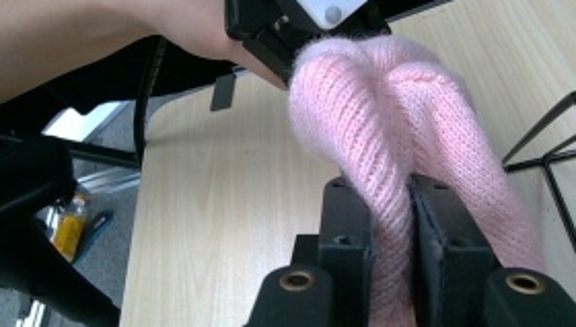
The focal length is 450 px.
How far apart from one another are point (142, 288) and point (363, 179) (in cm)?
30.8

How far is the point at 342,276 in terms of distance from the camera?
0.075 metres

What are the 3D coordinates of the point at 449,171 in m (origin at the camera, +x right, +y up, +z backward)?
(0.043, -0.002, -0.114)

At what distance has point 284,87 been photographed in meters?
0.266

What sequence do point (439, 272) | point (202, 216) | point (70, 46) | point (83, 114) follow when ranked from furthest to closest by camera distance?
point (83, 114) → point (202, 216) → point (70, 46) → point (439, 272)

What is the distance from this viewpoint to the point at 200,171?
0.405 metres

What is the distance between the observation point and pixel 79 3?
0.974 ft

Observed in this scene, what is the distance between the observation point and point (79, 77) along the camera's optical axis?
4.310 feet

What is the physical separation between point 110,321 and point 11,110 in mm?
1019

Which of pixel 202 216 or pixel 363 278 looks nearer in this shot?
pixel 363 278

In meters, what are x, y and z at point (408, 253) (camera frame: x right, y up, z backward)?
(0.025, -0.019, -0.089)

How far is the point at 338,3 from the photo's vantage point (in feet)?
0.591

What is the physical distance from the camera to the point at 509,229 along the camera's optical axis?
10.8 cm

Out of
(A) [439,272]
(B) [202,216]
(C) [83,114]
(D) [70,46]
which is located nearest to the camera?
(A) [439,272]

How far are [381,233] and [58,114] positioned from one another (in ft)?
5.276

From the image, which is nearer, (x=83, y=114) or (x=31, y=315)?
(x=31, y=315)

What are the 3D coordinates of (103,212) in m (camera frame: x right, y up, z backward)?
(-0.539, -0.148, -1.392)

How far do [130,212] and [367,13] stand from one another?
1.232m

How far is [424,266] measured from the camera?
0.081 meters

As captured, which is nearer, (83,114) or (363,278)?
(363,278)

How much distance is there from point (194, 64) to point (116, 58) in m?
0.196

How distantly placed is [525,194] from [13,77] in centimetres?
36.7

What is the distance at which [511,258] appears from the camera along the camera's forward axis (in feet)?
0.350
